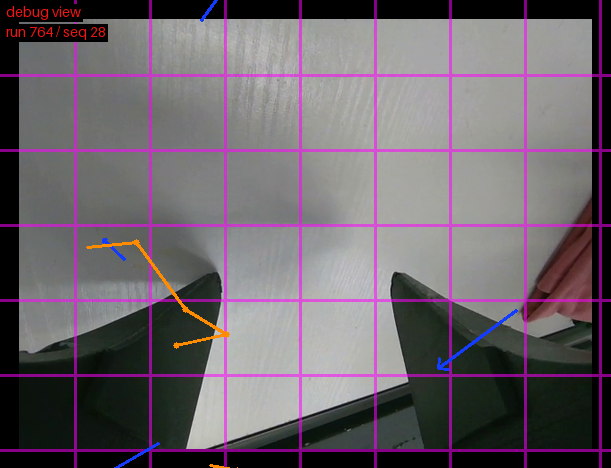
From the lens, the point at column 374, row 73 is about 13.3 cm away.
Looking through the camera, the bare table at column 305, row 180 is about 14.4 cm away.
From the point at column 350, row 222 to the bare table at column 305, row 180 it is 3.6 cm.
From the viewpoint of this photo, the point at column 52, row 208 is 10.8 cm away.
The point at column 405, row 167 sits 16.5 cm from the camera.
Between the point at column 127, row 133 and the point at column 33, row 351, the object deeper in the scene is the point at column 33, row 351.
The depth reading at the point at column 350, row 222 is 16.8 cm.
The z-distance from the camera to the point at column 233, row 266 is 15.0 cm.
